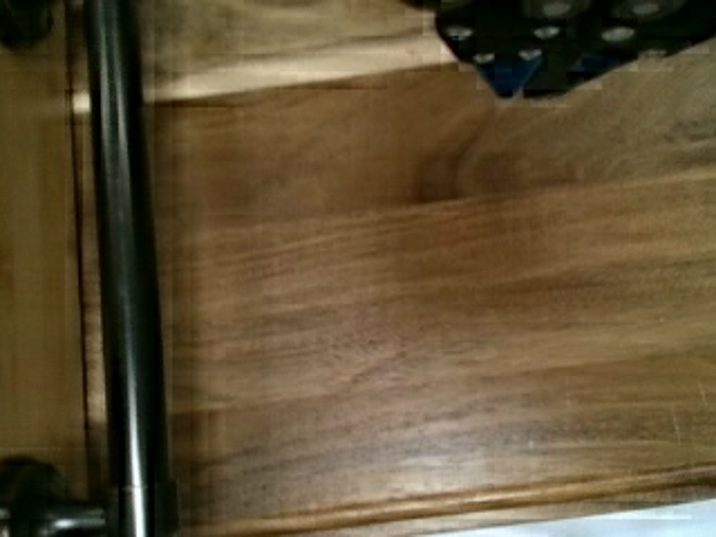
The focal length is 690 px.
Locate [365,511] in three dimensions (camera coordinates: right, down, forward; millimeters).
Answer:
(4, 109, 311)

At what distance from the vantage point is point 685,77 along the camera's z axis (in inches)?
13.26

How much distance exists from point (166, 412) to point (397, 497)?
11.2 centimetres

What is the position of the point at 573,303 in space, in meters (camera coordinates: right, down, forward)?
(0.101, 0.016, 0.320)

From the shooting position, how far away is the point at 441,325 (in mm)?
324

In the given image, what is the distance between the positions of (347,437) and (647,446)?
13.5 cm

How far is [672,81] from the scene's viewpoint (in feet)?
1.106

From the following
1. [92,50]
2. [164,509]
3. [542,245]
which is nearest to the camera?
[164,509]

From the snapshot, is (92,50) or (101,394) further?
(101,394)

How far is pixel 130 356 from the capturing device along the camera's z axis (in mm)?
263

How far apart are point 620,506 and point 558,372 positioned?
63 millimetres

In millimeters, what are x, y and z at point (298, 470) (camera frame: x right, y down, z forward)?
(-27, 92, 317)

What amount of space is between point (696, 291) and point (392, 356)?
0.145m

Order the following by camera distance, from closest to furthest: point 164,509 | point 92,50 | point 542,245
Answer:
point 164,509 → point 92,50 → point 542,245

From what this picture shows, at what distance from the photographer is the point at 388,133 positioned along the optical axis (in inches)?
13.63

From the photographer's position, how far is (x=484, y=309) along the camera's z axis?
1.063 feet

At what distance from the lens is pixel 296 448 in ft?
1.049

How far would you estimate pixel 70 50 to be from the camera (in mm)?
361

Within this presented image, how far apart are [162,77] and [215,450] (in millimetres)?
191

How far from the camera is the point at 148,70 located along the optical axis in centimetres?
36.4

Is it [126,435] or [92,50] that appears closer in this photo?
[126,435]

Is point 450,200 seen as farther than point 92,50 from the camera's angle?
Yes

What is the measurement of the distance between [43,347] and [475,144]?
21.8 centimetres
